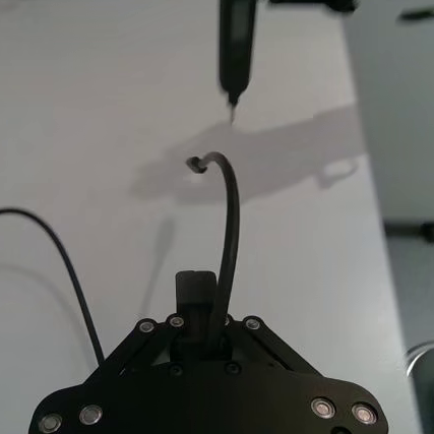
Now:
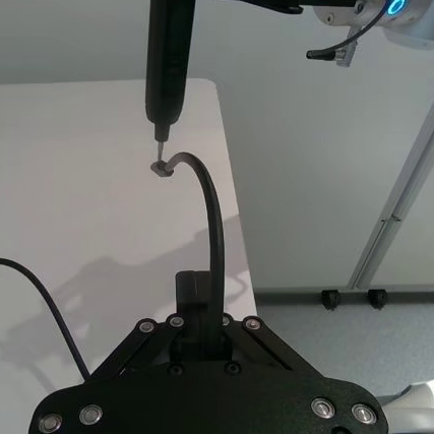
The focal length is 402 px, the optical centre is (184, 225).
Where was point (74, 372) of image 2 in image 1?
hidden
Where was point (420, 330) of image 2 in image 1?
out of view
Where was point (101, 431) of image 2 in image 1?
on the gripper
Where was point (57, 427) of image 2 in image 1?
on the gripper
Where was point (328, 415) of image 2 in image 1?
on the gripper
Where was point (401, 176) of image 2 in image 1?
out of view
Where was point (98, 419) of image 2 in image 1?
on the gripper
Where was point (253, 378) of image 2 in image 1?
on the gripper
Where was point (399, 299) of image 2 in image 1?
out of view
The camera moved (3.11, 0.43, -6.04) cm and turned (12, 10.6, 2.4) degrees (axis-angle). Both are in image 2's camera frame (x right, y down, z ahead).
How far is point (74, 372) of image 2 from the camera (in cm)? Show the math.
Match in image 1: hidden, so can't triangulate
Depth ≈ 31.0 cm
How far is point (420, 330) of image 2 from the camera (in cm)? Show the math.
Match in image 1: out of view, so can't triangulate
Depth ≈ 124.5 cm
